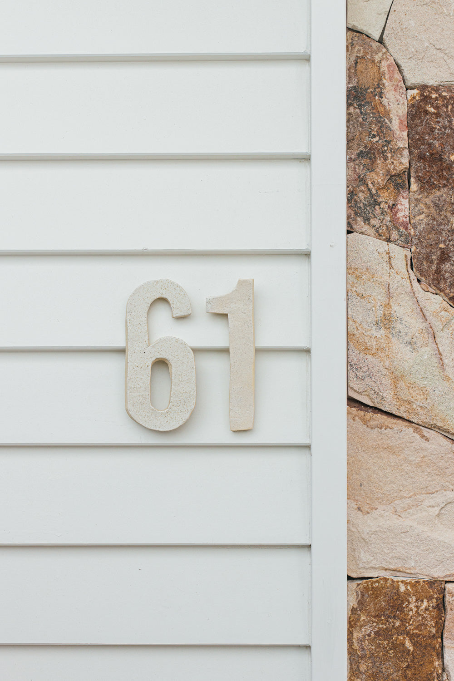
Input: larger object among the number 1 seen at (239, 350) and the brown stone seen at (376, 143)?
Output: The brown stone
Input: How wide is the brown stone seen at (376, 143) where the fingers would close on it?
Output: ~95 mm
